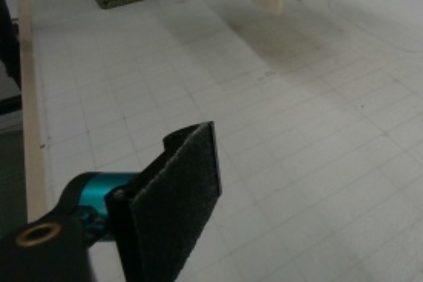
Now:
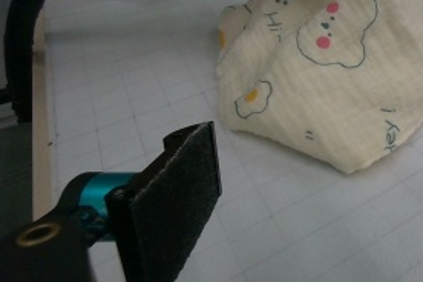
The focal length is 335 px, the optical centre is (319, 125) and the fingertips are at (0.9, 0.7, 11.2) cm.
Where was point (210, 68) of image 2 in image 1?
[197, 71]
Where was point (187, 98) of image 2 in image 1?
[175, 100]
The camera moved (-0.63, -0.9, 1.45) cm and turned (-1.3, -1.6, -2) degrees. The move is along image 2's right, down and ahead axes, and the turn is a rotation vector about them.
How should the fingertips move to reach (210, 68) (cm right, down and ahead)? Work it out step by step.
Match in image 1: (197, 71)
Lens distortion: small
Without the rotation = (197, 71) rotated by (1.3, 1.6, 2) degrees = (209, 60)
Disparity in y = 60 − 68 = -8 px, too small to triangulate
Depth by eye ≈ 26.5 cm
Right of the camera = (x − centre x) × depth ÷ focal length = (210 − 319) × 26.5 ÷ 335 = -8.6 cm
Down from the camera = (y − centre y) × depth ÷ focal length = (68 − 125) × 26.5 ÷ 335 = -4.5 cm
From the fingertips = (right, down, depth) − fingertips = (-8.6, -4.5, 26.5) − (0.9, 0.7, 11.2) = (-9.5, -5.2, 15.3) cm
Between the fingers? no
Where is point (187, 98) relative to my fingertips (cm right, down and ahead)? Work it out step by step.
Match in image 1: (175, 100)
Lens distortion: small
Without the rotation = (175, 100) rotated by (1.3, 1.6, 2) degrees = (187, 88)
Disparity in y = 88 − 98 = -10 px
Pixels from centre = 88 − 125 = -37 px
Depth = (focal length × move down − pixels from centre × move ahead) ÷ disparity = (335 × (-0.9) − (-37) × 1.45) ÷ (-10) = (-301.5 − (-53.65)) ÷ (-10) = -247.85 ÷ (-10) = 24.8 cm
Right of the camera = (x − centre x) × depth ÷ focal length = (187 − 319) × 24.8 ÷ 335 = -9.8 cm
Down from the camera = (y − centre y) × depth ÷ focal length = (98 − 125) × 24.8 ÷ 335 = -2.0 cm
From the fingertips = (right, down, depth) − fingertips = (-9.8, -2.0, 24.8) − (0.9, 0.7, 11.2) = (-10.7, -2.7, 13.6) cm
Between the fingers? no
